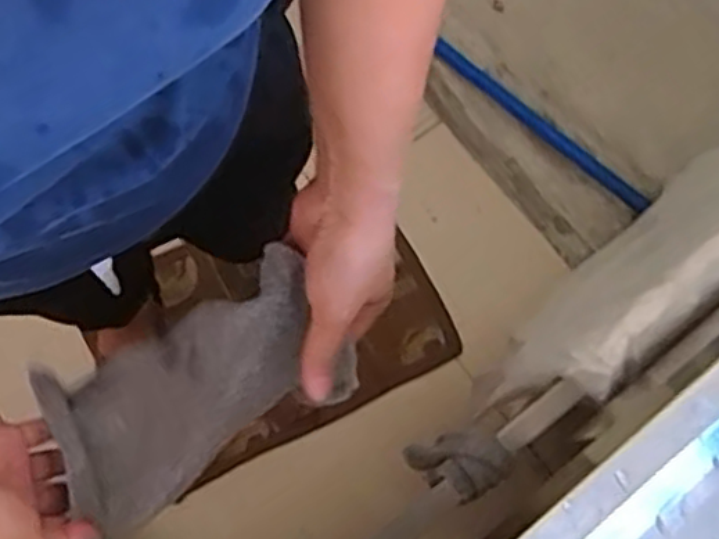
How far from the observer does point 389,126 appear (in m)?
0.452

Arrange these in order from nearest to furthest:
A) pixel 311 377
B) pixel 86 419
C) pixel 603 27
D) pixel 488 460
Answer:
pixel 311 377, pixel 86 419, pixel 488 460, pixel 603 27

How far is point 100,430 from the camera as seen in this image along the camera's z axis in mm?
578

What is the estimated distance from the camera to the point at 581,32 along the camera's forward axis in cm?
133.6

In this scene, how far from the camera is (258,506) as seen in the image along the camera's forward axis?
4.012ft

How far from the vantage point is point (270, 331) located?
0.534 m

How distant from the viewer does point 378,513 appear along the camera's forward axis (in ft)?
4.077

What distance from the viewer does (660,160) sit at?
52.60 inches

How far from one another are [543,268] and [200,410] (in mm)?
920

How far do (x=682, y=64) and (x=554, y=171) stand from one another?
0.757 feet

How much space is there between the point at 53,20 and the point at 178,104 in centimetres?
12.5

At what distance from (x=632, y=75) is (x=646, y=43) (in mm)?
49

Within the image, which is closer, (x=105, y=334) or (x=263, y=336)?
(x=263, y=336)

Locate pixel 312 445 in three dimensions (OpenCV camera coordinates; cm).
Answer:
(-7.1, 25.9, 127.6)

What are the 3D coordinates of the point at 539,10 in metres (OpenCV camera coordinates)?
(0.275, -0.400, 1.347)

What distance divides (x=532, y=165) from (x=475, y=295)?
22.1 cm

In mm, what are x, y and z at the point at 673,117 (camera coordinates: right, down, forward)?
(458, -225, 1315)

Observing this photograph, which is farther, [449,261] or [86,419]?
[449,261]

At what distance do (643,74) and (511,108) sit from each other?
0.193 m

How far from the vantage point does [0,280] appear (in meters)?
0.372

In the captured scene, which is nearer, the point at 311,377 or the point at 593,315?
the point at 311,377

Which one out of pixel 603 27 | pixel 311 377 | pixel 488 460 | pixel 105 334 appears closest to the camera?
pixel 311 377

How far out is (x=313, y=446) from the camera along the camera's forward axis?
127.6 centimetres
